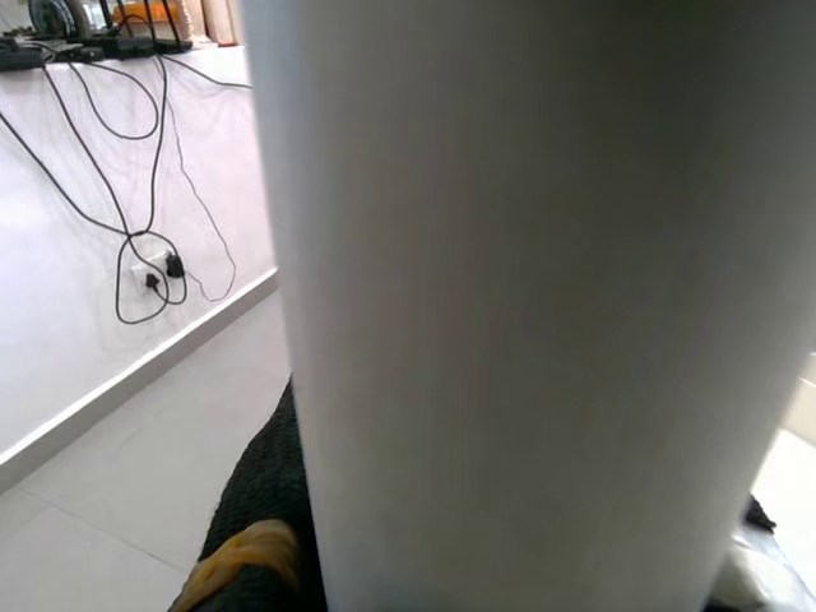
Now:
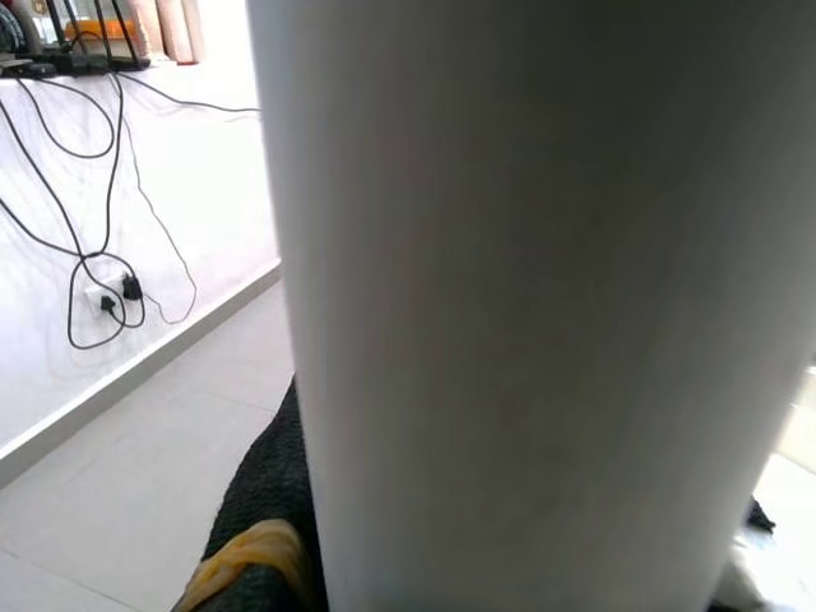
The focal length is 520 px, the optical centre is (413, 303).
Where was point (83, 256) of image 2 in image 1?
[129, 235]
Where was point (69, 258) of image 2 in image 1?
[117, 236]
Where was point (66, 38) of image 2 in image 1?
[114, 23]
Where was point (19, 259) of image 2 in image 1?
[71, 237]
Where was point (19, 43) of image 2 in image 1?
[70, 29]
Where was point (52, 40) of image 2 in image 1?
[101, 25]
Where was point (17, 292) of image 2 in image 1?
[69, 268]
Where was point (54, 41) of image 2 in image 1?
[102, 26]
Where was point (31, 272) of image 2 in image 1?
[82, 249]
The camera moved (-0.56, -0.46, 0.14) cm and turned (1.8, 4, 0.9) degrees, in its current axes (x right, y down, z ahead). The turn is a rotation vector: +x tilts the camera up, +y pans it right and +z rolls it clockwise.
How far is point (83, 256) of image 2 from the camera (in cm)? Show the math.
Match in image 1: (129, 235)
Lens distortion: small
Without the rotation = (129, 235) rotated by (-1.8, -4, -0.9) degrees = (80, 254)
Disparity in x = 80 - 83 = -3 px, too small to triangulate
Estimated depth ≈ 116.5 cm
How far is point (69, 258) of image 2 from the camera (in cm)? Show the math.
Match in image 1: (117, 236)
Lens distortion: small
Without the rotation = (117, 236) rotated by (-1.8, -4, -0.9) degrees = (67, 255)
Disparity in y = 255 - 258 = -3 px, too small to triangulate
Estimated depth ≈ 113.4 cm
